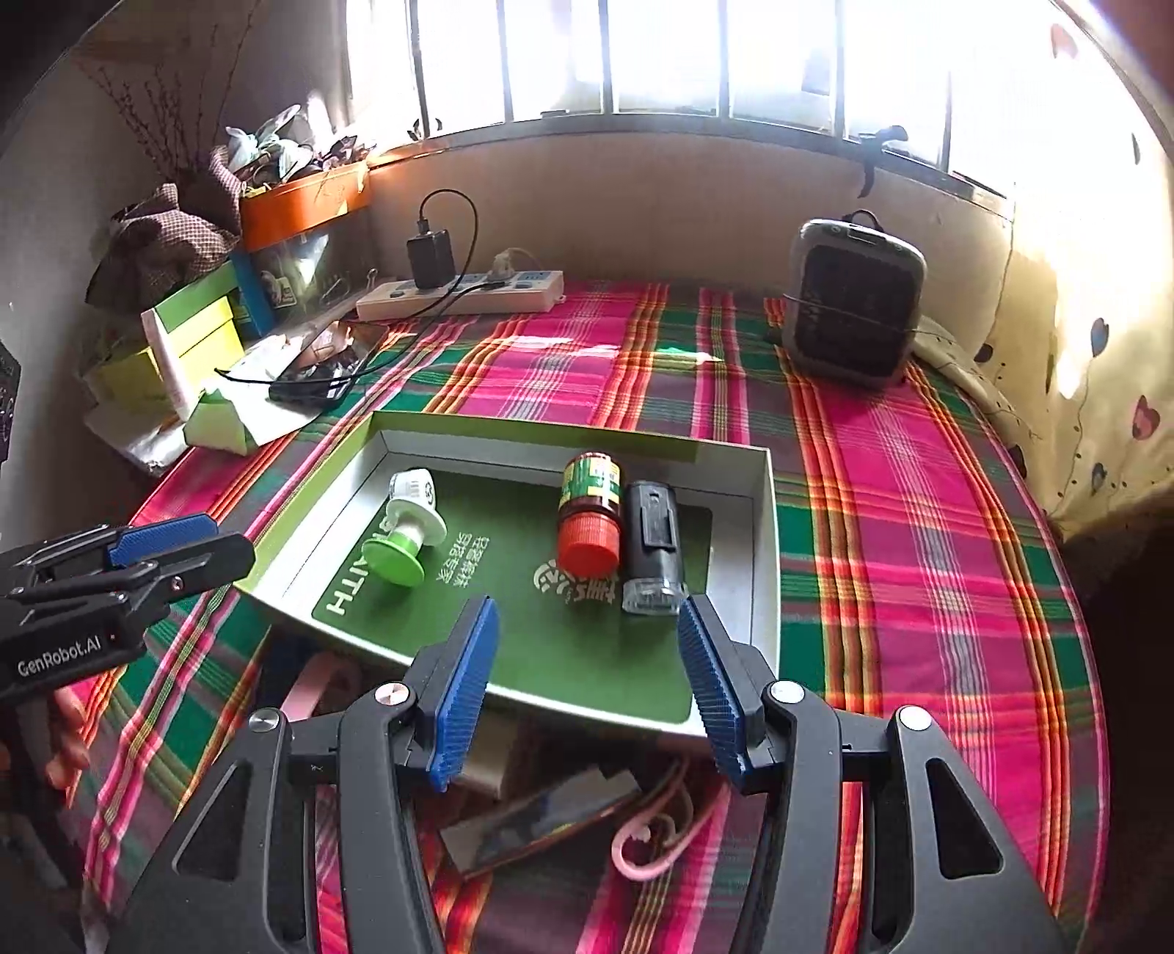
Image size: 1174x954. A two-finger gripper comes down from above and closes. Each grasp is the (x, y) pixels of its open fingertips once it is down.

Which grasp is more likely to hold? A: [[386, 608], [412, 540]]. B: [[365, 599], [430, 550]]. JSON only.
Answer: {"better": "A", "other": "blocked"}

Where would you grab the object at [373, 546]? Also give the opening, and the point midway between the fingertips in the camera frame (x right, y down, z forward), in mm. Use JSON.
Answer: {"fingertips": [[393, 599], [411, 547]], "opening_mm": 31, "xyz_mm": [-88, 39, 205]}

